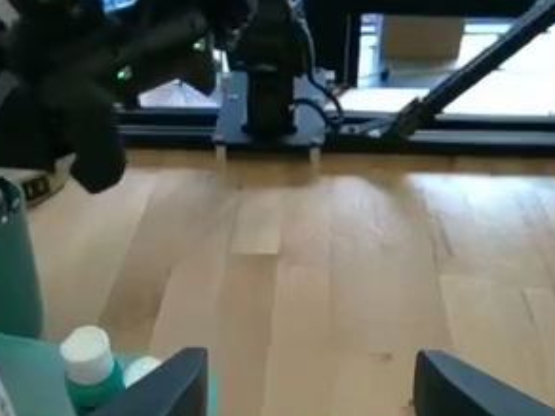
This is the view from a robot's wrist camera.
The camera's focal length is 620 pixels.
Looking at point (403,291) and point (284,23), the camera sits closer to point (403,291).
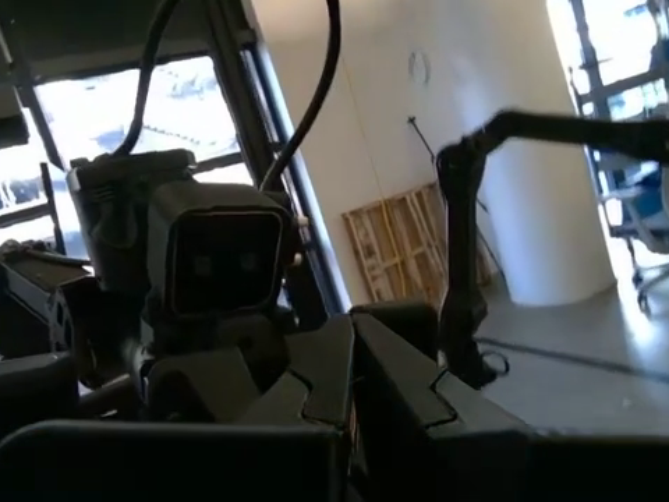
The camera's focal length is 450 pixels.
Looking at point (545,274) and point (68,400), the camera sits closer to point (68,400).
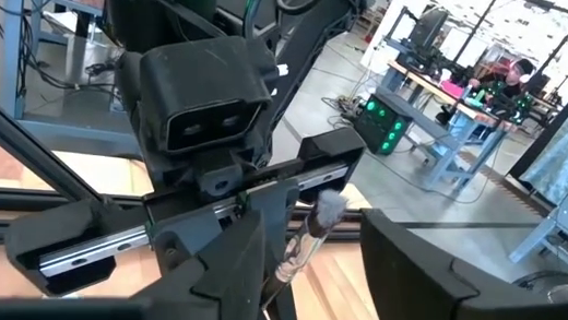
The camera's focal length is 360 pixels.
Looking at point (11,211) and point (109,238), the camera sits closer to point (109,238).
